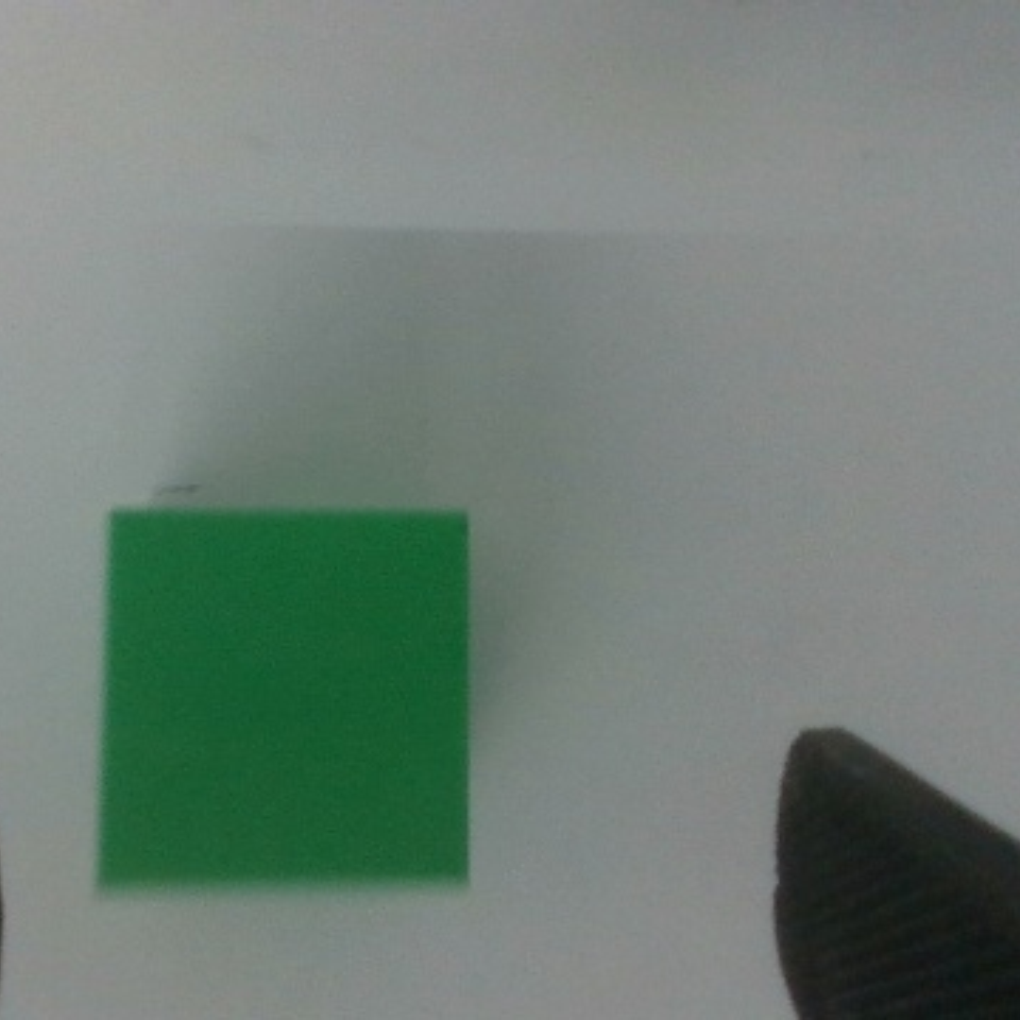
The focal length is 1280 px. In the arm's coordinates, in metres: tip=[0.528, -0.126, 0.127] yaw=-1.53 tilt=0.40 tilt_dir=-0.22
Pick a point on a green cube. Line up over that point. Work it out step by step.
Green cube: pixel (284, 698)
Going straight down, the gripper lands at: (333, 753)
Gap right in the image ≈ -0.006 m
Gap up in the image ≈ 0.008 m
Image right, in the arm's axes = (cos(yaw), sin(yaw)) = (cos(-1.53), sin(-1.53)) = (0.041, -0.999)
Image up, in the arm's axes = (-sin(yaw), cos(yaw)) = (0.999, 0.041)
Move = gap right × image right + gap up × image up = -0.006 × (0.041, -0.999) + 0.008 × (0.999, 0.041) = (0.008, 0.006) m
Goal = tip + move = (0.528, -0.126) + (0.008, 0.006) = (0.536, -0.120) m
Length of the move = √(0.008² + 0.006²) = 0.010 m
Lined up to begin with (within 0.02 m)? 0.010 < 0.02, so yes
